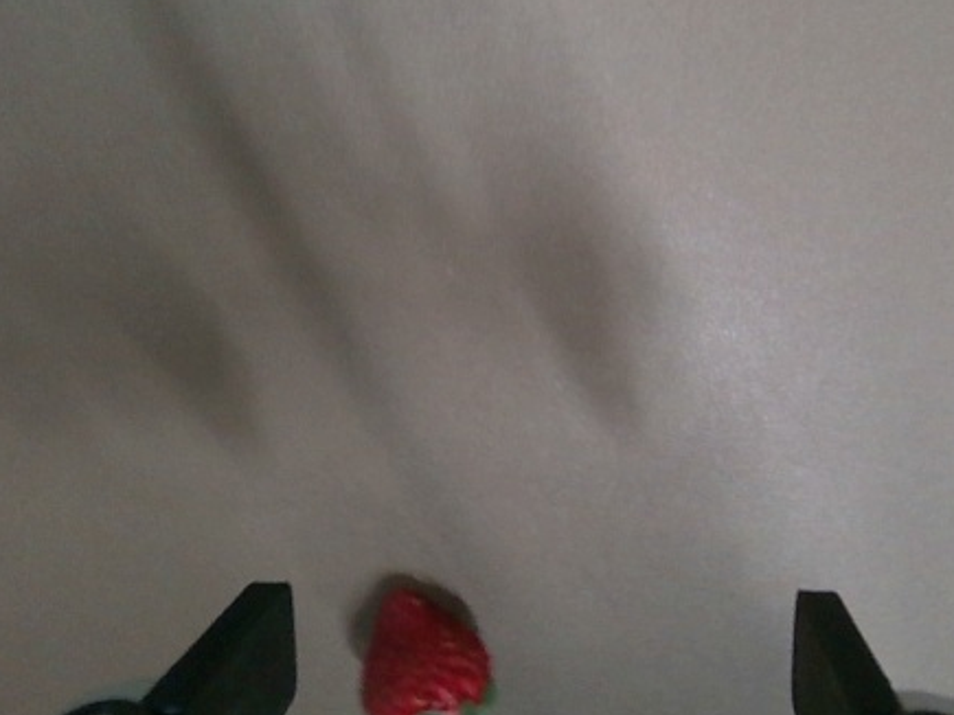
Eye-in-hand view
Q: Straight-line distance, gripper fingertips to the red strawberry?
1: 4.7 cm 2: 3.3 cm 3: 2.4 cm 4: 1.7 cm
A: 1
